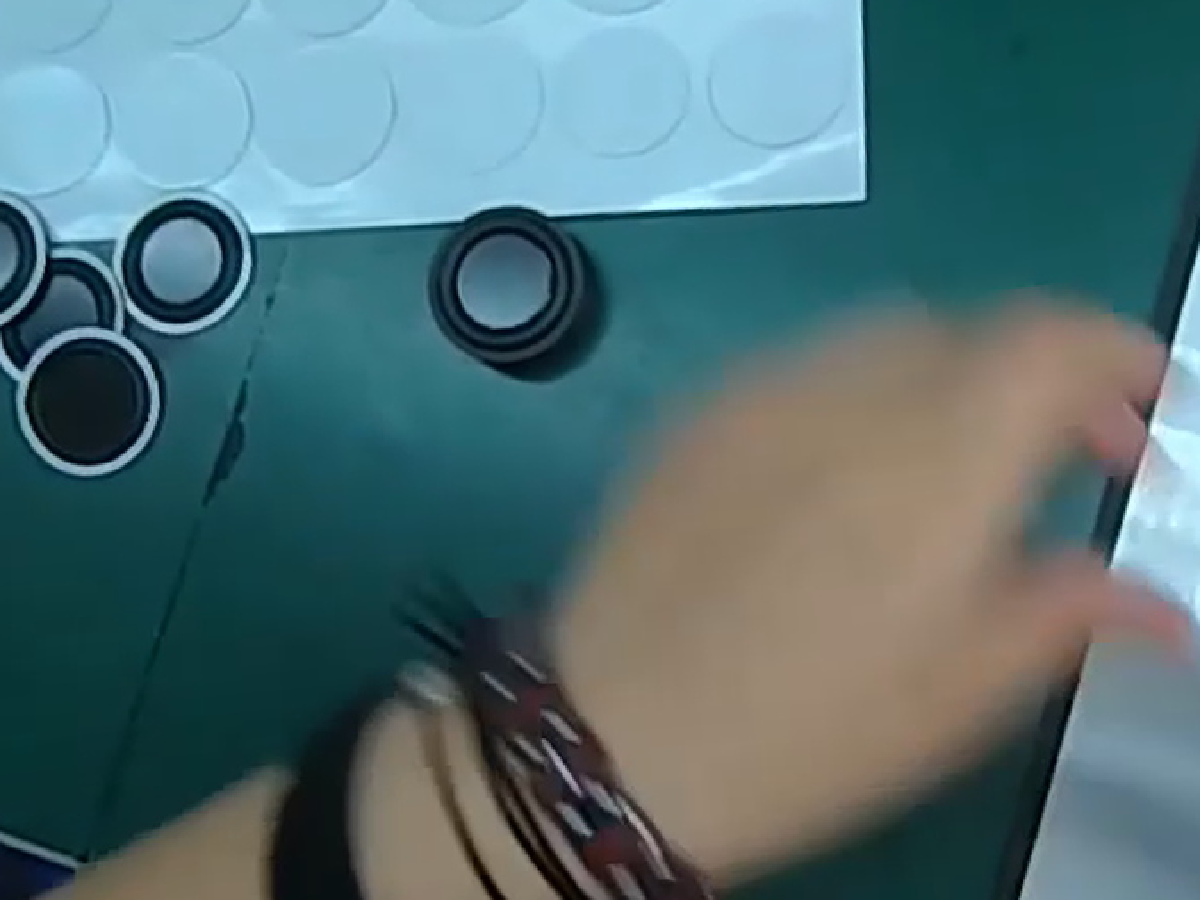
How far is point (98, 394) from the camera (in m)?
0.355
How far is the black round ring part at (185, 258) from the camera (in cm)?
35.9
